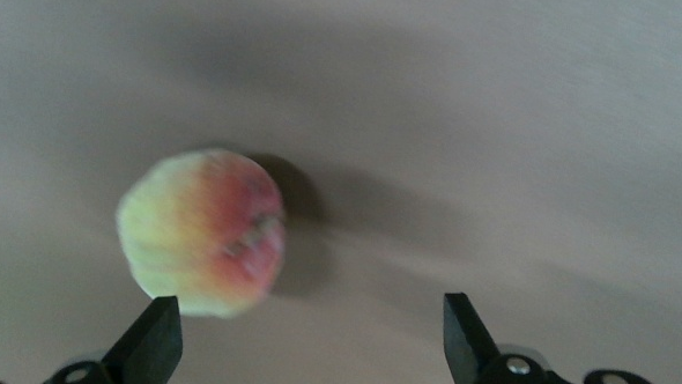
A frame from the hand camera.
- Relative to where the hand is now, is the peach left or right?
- Left.
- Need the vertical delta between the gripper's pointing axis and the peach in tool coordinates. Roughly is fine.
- Should be 2cm up.
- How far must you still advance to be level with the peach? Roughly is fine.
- That'd be 3cm.
